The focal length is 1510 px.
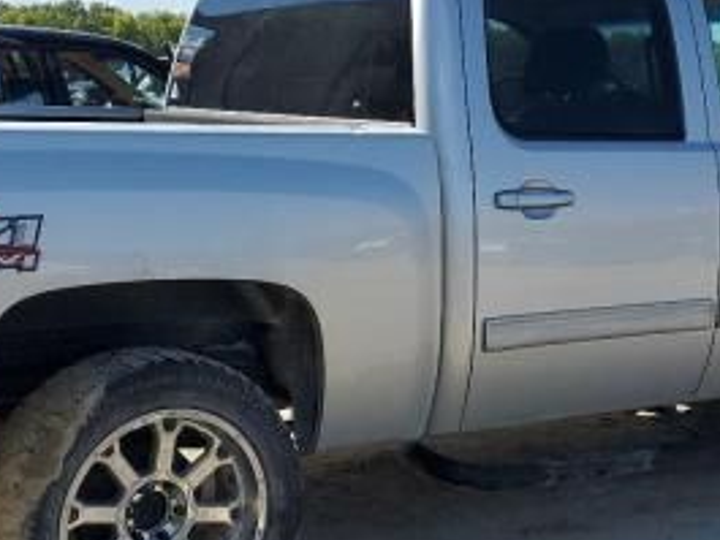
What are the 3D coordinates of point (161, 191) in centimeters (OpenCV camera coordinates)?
(-51, -20, 386)

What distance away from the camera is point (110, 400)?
3.81m

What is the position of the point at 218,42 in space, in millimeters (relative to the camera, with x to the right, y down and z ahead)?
(-520, -839, 5561)

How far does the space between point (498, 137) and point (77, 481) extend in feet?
5.29

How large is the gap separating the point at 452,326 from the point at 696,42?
4.76ft

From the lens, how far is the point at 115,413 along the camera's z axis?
3818 mm

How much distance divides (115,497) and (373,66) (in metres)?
1.61

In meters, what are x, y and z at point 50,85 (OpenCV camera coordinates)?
(-2.01, -1.20, 9.82)

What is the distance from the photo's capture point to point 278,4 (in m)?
5.26

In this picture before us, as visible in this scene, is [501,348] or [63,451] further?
[501,348]

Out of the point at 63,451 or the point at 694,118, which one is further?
the point at 694,118

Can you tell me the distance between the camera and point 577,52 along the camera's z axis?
4868 mm

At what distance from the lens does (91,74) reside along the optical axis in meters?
10.0

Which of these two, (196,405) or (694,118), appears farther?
(694,118)

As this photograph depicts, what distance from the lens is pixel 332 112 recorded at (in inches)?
193

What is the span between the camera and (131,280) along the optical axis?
383 centimetres

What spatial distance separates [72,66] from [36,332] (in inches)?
245

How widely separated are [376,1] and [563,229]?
93 cm

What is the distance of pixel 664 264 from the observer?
485 centimetres

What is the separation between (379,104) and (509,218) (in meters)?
0.57

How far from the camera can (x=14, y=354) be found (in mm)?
4032
